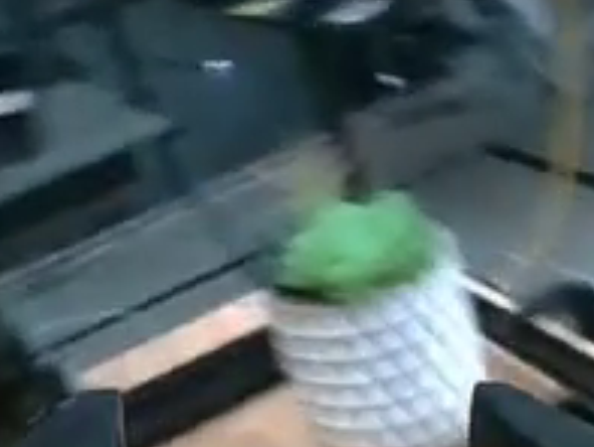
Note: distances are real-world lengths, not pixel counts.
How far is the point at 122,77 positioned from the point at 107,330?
1.058 m

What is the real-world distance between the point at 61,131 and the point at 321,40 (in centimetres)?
149.5

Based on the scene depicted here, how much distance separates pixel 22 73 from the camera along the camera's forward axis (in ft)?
1.723

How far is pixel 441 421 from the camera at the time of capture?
2.136ft

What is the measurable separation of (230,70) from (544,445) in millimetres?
3800

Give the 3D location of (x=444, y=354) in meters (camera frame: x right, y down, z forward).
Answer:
(0.094, 0.085, 0.642)

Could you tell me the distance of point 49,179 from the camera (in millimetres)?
1113

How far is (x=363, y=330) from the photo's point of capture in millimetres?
618

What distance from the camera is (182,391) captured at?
2.672 feet

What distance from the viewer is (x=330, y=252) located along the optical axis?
0.627 meters

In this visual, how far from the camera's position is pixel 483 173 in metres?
3.497

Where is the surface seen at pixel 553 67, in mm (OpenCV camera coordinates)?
(1020, -624, 4081)

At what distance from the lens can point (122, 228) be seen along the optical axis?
3.738 meters

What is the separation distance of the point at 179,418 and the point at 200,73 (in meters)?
3.117

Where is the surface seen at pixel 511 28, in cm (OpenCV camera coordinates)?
(83.5, -76.9, 400.3)

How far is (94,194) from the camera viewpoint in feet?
3.718
